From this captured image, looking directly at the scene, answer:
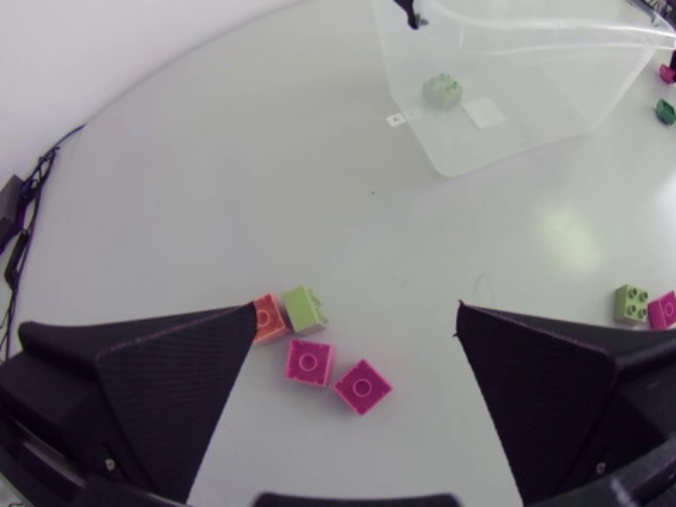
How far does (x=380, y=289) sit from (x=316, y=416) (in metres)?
0.117

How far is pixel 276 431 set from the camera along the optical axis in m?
0.230

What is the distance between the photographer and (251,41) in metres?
0.426

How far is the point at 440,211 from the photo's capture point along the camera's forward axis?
273 mm

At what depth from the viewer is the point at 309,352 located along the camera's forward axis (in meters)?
0.229

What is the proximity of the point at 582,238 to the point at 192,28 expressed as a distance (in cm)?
65.5

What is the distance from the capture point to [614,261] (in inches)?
8.85

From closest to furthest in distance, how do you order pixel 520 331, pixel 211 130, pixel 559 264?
pixel 520 331, pixel 559 264, pixel 211 130

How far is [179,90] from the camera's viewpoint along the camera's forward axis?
408 mm

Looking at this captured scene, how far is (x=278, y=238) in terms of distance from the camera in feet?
0.947

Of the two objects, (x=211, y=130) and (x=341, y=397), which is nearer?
(x=341, y=397)

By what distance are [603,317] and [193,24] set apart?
71.0 cm

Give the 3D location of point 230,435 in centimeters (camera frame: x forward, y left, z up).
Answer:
(23.3, 9.4, -15.8)

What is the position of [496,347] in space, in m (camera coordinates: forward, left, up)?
(0.078, -0.043, -0.027)

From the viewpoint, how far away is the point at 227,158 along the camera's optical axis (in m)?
0.334

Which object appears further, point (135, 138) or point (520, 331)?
point (135, 138)

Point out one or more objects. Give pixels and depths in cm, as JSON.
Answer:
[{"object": "lime brick", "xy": [302, 306], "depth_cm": 23.2}, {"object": "orange brick", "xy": [265, 317], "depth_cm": 24.4}]

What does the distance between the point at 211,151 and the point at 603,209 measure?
1.452 ft
